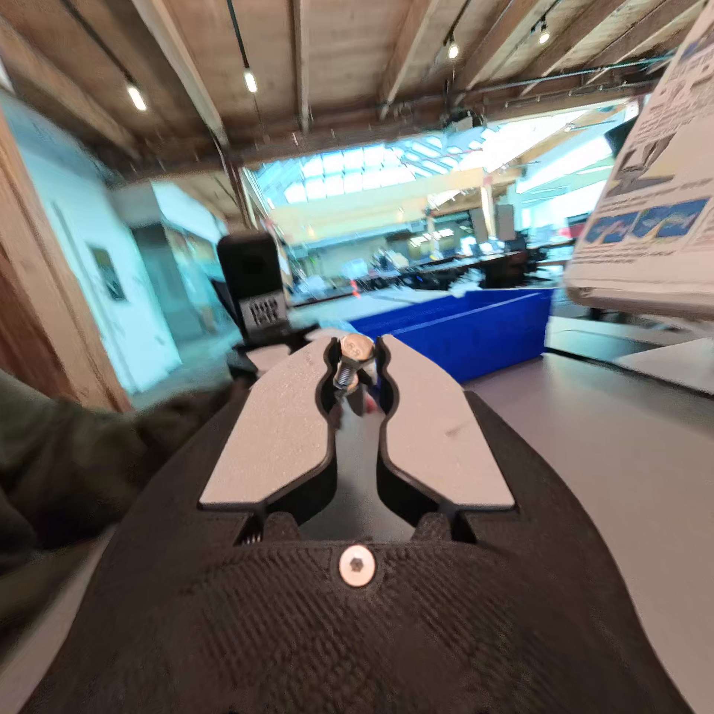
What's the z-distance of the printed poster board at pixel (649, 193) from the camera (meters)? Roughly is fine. The camera is 0.3 meters from the printed poster board at pixel (649, 193).
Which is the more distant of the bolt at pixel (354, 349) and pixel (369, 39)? The farther one is pixel (369, 39).
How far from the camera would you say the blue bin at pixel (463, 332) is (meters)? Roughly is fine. Its depth is about 0.4 meters.
